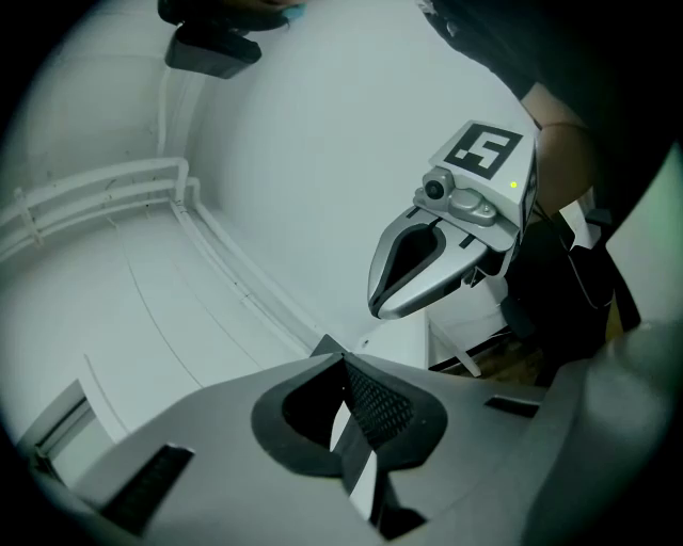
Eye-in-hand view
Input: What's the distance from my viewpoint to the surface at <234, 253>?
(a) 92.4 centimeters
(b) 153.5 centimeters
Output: (a)
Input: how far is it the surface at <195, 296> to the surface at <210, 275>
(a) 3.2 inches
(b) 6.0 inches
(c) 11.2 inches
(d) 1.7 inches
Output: (b)
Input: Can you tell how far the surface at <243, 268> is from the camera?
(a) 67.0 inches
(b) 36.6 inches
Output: (b)
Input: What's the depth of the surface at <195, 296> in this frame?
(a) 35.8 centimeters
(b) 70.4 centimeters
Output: (b)
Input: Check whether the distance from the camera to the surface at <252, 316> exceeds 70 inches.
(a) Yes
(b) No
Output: (b)
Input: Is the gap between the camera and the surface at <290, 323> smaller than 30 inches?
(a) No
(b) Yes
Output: (a)
